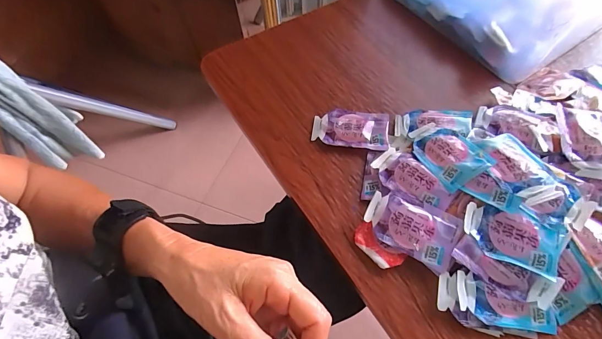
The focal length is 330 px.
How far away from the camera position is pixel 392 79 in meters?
0.374

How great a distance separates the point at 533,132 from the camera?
0.985 ft

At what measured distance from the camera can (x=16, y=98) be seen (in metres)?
0.549

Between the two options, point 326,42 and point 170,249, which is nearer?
point 170,249

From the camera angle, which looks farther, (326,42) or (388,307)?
(326,42)

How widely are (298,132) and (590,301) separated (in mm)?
287

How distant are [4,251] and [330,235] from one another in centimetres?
21.7

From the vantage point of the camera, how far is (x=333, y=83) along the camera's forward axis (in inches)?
14.75

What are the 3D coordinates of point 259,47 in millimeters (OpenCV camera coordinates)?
(-48, -147, 404)

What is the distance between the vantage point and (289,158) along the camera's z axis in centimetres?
32.7

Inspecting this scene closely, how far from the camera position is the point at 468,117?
13.00 inches

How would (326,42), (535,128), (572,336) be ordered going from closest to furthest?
(572,336) → (535,128) → (326,42)

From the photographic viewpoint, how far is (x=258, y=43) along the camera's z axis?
0.407m

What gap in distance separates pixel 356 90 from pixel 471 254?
20.9 centimetres

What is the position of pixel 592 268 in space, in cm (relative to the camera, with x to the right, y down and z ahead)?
(23.1, 7.9, 24.0)

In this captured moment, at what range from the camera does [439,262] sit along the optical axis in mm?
255

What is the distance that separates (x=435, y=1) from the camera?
401mm

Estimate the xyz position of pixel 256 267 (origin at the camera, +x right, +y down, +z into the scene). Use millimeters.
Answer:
(-29, 65, 220)

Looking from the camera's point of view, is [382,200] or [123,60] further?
[123,60]

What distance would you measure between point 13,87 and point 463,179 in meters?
0.651

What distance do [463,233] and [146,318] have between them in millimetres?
313

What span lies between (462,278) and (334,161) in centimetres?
15.2

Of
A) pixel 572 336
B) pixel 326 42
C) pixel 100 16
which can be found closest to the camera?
pixel 572 336
